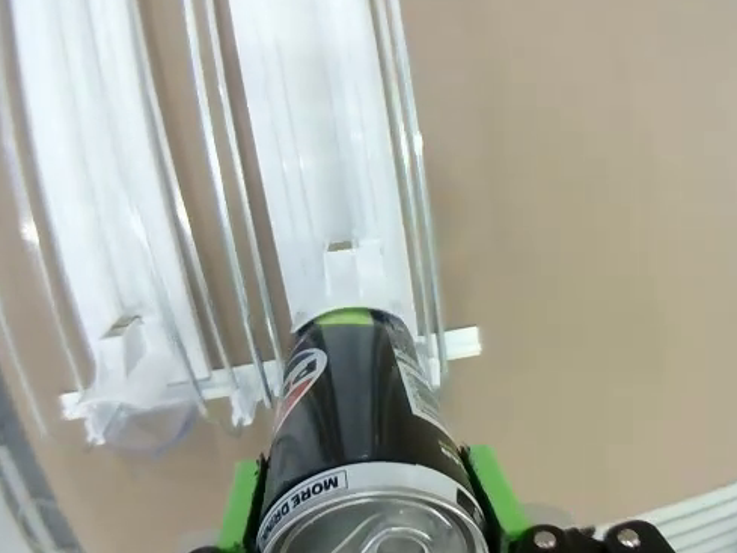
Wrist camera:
Give the depth of point (196, 406) relative to the camera. No need to be exact.
about 0.29 meters
At what distance from the camera does point (663, 419) appear? No need to be exact.
about 0.33 meters
Checking: how far is point (124, 532) from point (26, 278)? No need to be exact.
about 0.19 meters
between point (483, 92) and point (124, 532) which is further from camera
point (124, 532)
How far does the camera sit from point (424, 323)? No need to be exact.
about 0.29 meters
I need to know which of point (26, 278) and point (650, 454) is farther from the camera.
point (650, 454)
Report the point-to-point distance between point (483, 92) and point (650, 454). No need to be exact.
about 0.27 meters
